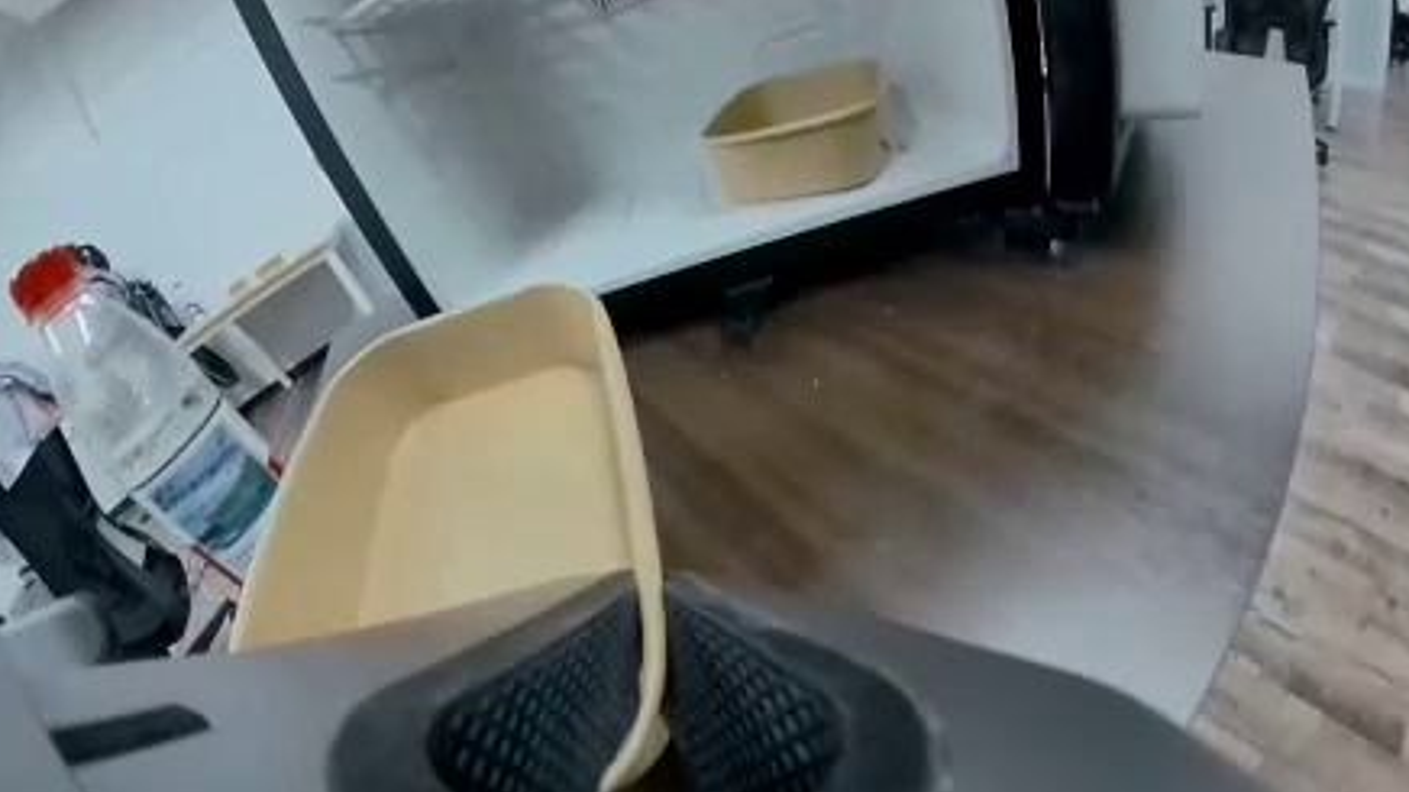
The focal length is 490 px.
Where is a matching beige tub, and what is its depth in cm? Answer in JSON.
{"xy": [796, 127], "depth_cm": 25.1}
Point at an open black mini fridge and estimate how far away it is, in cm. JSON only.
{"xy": [505, 121], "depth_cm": 43.4}
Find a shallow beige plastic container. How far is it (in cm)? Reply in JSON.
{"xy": [444, 492], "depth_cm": 16.7}
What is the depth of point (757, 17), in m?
0.383
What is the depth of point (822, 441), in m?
0.216
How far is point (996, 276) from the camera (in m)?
0.253
